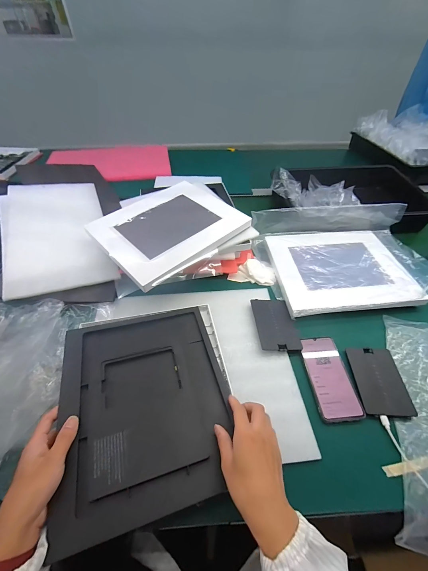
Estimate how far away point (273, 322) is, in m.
0.499
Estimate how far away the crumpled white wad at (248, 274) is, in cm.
61.0
